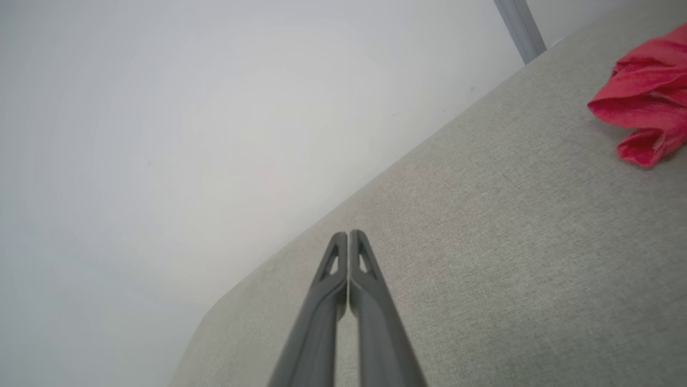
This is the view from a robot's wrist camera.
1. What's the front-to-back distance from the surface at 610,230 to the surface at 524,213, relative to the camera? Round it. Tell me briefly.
2 inches farther.
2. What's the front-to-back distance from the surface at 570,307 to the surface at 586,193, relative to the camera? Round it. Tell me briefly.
1 inch farther.
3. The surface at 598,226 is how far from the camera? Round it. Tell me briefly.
Its depth is about 6 inches.
